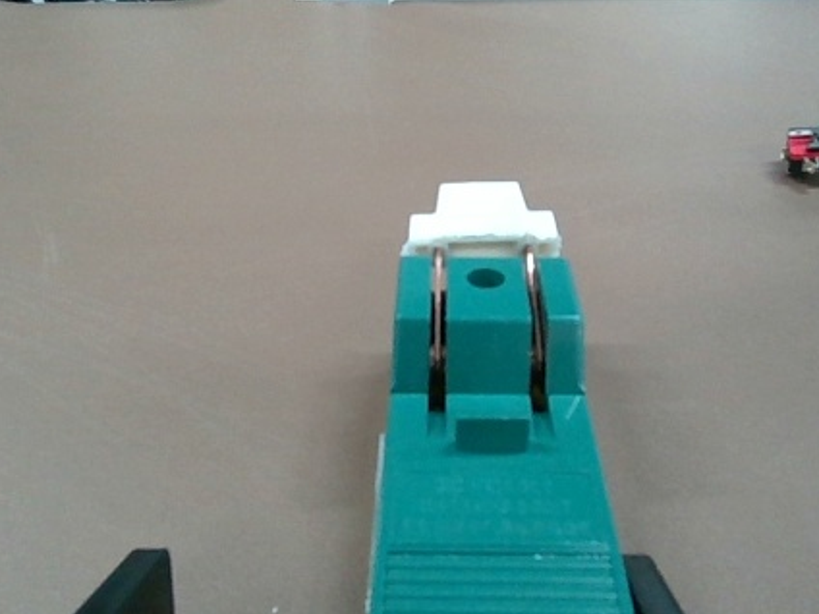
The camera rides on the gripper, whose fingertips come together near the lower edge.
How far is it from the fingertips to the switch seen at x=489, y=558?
Close to 4.6 centimetres.
